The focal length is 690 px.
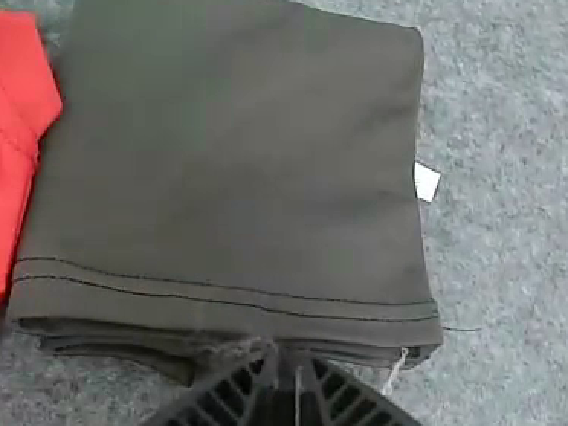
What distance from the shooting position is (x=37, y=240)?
21.4cm

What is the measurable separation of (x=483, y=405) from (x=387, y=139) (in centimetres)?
12.5

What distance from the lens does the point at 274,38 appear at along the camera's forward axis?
29.7 centimetres

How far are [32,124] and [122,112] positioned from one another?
3.3 cm

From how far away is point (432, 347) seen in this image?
0.837ft

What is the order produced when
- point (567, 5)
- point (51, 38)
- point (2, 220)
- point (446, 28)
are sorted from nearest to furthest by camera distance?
1. point (2, 220)
2. point (51, 38)
3. point (446, 28)
4. point (567, 5)

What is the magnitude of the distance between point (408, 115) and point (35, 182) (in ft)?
0.511

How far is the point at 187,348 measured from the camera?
0.226 metres

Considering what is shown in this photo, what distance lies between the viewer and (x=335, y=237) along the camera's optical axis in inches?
10.44

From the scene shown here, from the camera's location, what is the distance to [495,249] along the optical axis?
0.339 meters

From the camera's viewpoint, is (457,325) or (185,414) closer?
(185,414)

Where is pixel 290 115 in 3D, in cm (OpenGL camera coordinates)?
(0.3, 4.0, -28.3)

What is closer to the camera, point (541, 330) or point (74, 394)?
point (74, 394)

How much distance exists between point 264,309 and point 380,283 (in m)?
0.051

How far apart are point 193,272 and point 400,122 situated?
0.395 feet

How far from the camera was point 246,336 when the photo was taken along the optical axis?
22.7 centimetres

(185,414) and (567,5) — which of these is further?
(567,5)

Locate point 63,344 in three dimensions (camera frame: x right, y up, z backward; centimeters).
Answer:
(-7.0, -4.2, -22.4)

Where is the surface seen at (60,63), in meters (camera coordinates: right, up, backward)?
(-0.078, 0.052, -0.255)

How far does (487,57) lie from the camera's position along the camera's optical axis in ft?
1.300

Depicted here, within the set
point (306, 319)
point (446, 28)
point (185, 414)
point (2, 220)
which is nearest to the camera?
point (185, 414)

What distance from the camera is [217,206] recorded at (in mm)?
251

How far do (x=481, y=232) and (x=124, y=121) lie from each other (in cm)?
18.3
